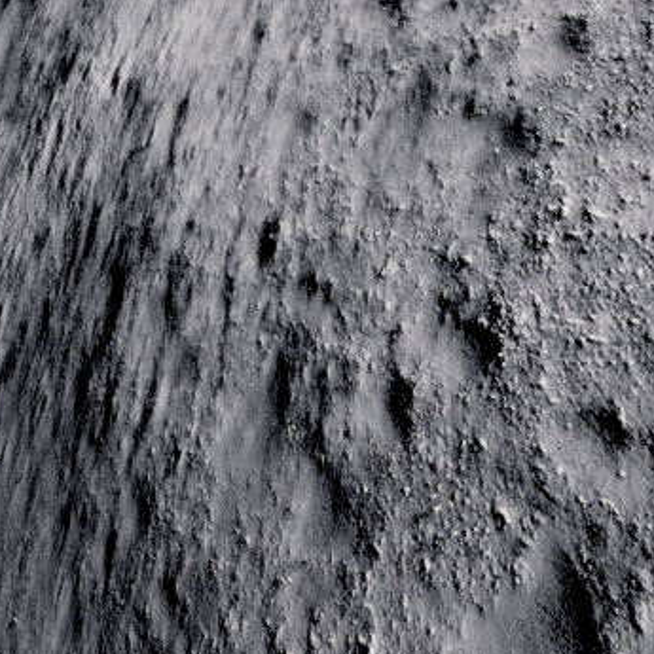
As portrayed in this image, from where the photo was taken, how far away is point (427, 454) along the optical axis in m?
5.64

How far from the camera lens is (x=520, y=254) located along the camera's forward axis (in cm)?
548

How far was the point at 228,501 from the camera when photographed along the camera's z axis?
25.1ft

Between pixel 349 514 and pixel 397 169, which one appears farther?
pixel 397 169

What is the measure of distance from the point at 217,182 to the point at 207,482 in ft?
17.4

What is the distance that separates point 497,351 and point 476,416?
1.91 ft

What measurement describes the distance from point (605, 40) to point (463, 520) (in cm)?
460

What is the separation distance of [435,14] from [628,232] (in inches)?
178

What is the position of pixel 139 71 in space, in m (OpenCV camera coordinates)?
(-5.73, -7.85, 17.68)

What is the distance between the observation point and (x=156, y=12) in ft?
62.3

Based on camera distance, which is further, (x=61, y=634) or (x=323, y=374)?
(x=61, y=634)

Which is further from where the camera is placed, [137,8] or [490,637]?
[137,8]

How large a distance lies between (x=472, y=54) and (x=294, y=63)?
433 cm

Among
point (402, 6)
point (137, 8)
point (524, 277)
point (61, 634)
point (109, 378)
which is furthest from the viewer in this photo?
point (137, 8)

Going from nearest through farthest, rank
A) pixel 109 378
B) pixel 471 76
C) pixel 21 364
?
pixel 471 76 → pixel 109 378 → pixel 21 364

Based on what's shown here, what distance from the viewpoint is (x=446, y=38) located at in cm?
730

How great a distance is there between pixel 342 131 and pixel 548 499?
18.5 feet

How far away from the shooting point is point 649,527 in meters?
4.14

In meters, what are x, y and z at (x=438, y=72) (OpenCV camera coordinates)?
(1.40, -3.19, 7.19)

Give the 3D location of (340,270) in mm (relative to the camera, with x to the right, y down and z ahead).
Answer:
(165, -725, 7334)

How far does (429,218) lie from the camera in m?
6.49

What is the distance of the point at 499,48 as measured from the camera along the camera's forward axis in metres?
6.54

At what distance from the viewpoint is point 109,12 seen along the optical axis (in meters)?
24.7
